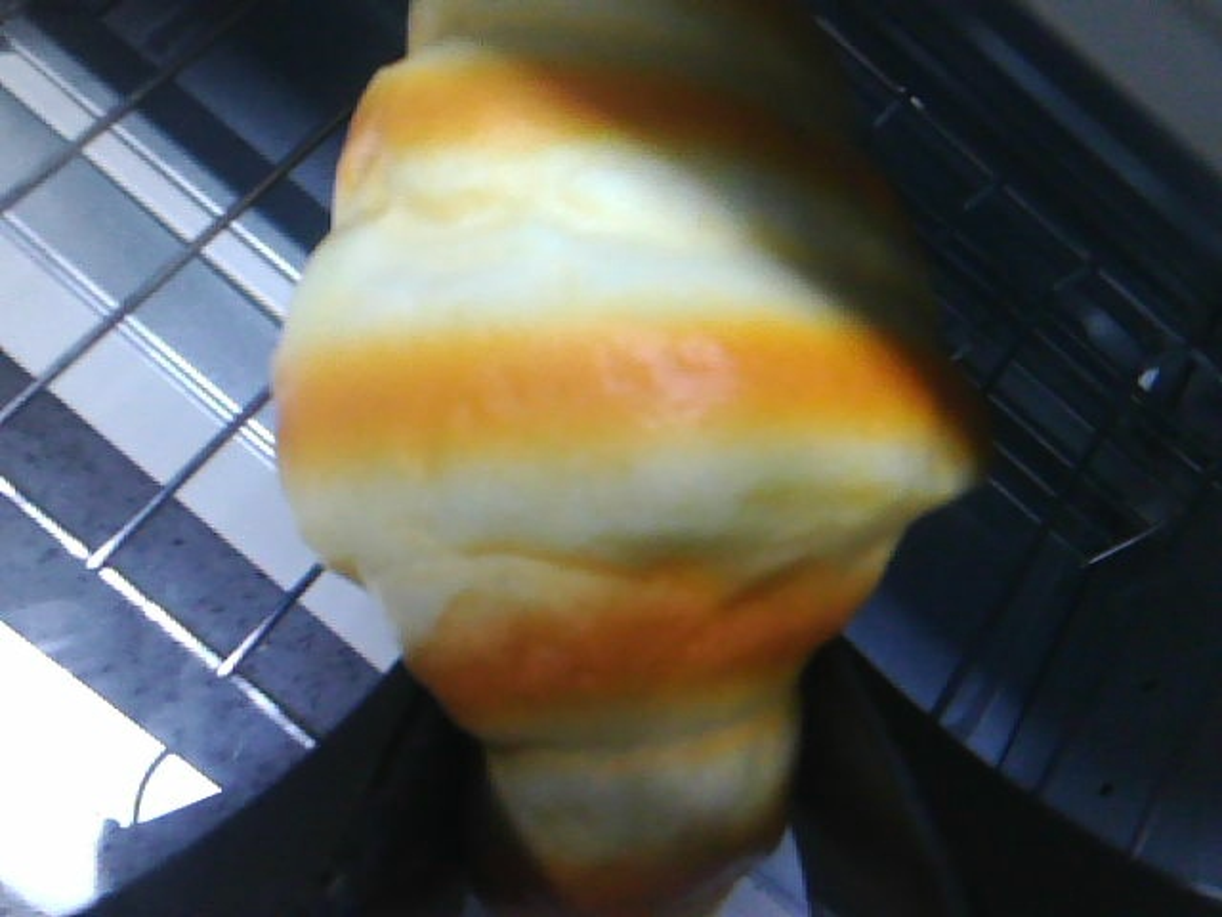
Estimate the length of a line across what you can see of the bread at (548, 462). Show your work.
True size ≈ 7.0 cm
Endpoints: (328, 561), (929, 294)
Size in pixels = √((929 − 328)² + (561 − 294)²) = 658 px
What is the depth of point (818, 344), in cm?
8.4
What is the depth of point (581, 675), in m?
0.086
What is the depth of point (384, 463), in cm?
9.4
